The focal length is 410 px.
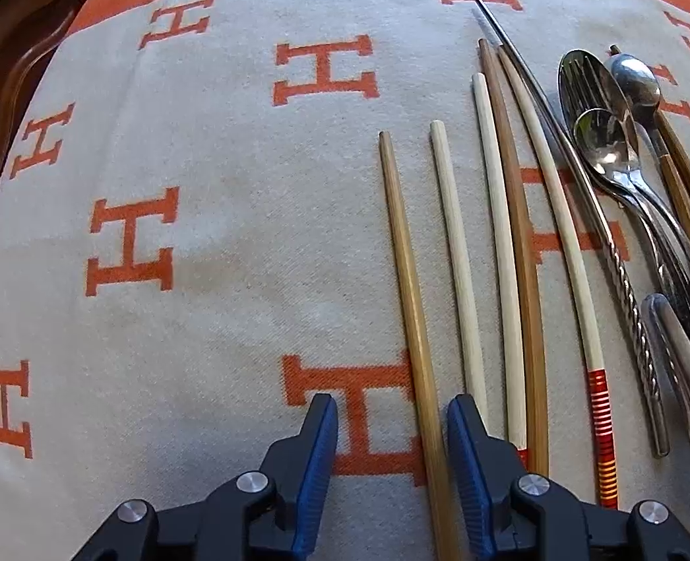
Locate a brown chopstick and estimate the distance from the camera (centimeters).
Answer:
(412, 281), 13.4 centimeters

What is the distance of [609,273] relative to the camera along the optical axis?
12.8 cm

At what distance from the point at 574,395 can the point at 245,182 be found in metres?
0.144

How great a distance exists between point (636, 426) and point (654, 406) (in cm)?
1.0

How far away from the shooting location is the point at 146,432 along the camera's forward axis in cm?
12.9

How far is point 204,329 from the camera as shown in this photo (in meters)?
0.138

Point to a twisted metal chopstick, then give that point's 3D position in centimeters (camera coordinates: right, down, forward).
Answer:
(632, 307), at (10.3, 0.8, 11.9)

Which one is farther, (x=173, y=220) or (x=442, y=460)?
(x=173, y=220)

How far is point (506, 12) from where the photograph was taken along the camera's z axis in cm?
17.2

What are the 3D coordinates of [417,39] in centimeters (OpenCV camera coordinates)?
(3.1, -11.6, 16.8)

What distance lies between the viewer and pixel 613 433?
112mm

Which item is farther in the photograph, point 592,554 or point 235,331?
point 235,331

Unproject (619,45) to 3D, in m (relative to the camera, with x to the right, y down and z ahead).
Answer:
(0.150, -0.138, 0.162)

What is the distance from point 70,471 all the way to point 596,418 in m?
0.205

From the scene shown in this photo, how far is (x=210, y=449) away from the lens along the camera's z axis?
0.126 m

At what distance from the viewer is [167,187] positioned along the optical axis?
15.7 centimetres

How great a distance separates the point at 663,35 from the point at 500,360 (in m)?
0.245

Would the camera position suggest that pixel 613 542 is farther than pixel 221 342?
No

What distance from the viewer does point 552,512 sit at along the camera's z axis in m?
0.062

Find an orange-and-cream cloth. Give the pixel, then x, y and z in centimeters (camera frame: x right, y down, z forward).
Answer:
(178, 321), at (-6.1, 1.4, 14.0)
